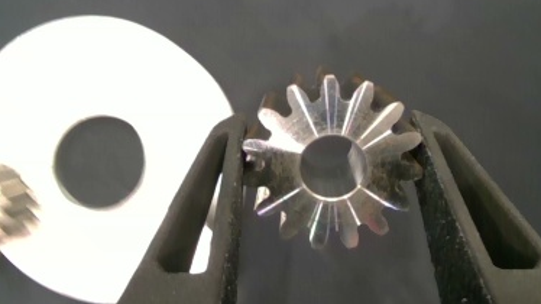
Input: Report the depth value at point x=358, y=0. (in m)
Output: 0.225 meters.
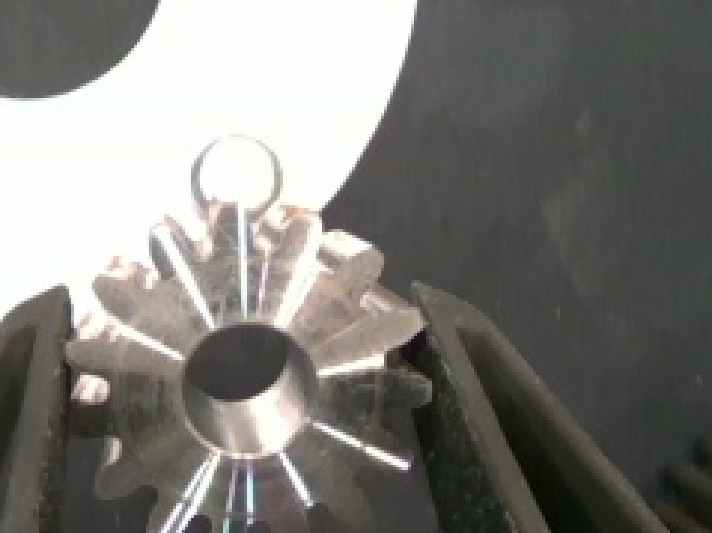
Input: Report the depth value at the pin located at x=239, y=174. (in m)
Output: 0.174 meters.
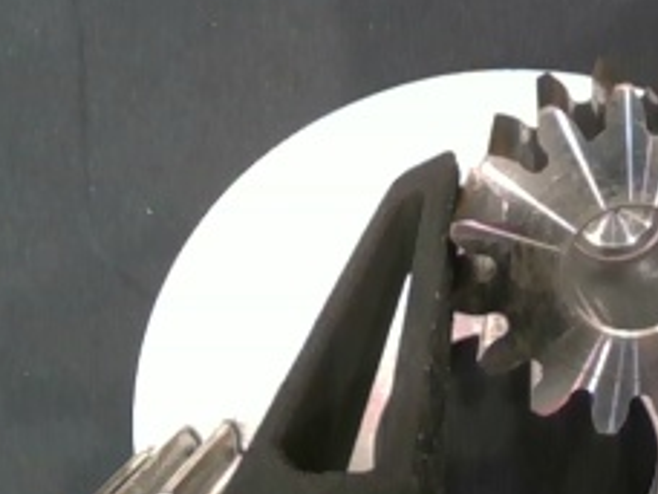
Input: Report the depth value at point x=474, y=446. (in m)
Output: 0.171 meters.
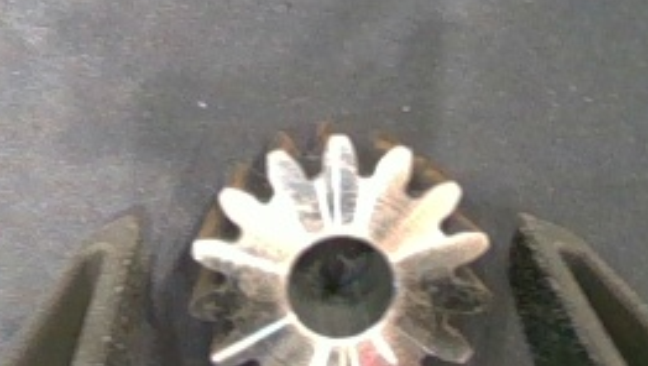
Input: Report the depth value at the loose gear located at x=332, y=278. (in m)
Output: 0.113 meters.
